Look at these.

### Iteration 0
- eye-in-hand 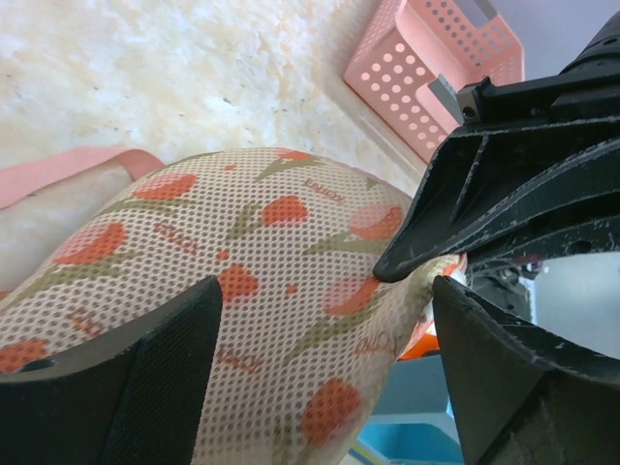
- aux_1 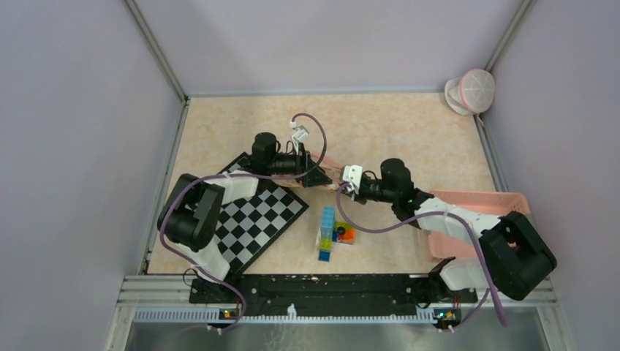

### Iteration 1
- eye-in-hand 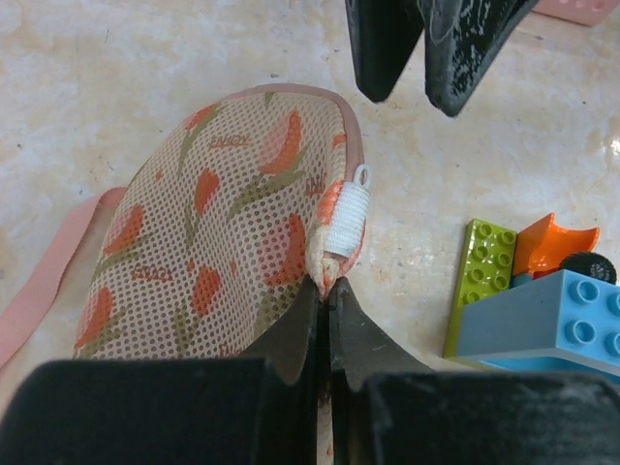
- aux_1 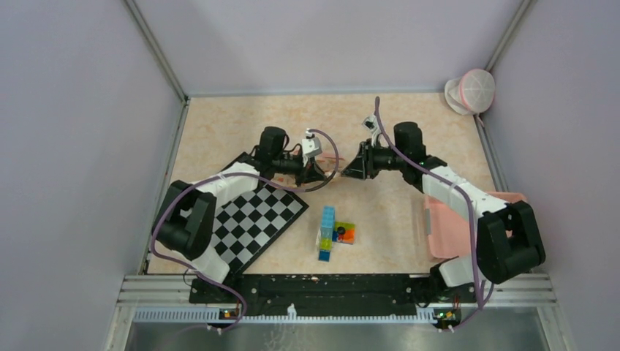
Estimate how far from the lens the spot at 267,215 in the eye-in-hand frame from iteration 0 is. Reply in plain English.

The estimated depth of the spot at 267,215 in the eye-in-hand frame from iteration 0 from the camera is 7.8 inches.

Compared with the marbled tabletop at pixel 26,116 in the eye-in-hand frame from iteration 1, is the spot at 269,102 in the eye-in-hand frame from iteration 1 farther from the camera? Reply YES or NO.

NO

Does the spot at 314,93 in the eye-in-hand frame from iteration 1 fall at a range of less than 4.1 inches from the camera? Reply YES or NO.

NO

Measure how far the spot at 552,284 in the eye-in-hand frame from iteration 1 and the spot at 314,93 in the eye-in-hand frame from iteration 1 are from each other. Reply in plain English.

The spot at 552,284 in the eye-in-hand frame from iteration 1 and the spot at 314,93 in the eye-in-hand frame from iteration 1 sit about 4.9 inches from each other.

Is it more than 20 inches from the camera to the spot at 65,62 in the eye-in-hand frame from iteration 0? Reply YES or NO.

NO

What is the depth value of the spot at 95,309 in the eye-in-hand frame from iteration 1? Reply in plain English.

The spot at 95,309 in the eye-in-hand frame from iteration 1 sits 7.8 inches from the camera.

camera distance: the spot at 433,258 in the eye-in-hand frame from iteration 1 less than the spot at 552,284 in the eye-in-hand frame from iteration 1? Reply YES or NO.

NO

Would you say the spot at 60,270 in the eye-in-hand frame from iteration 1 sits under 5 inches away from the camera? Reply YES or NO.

NO

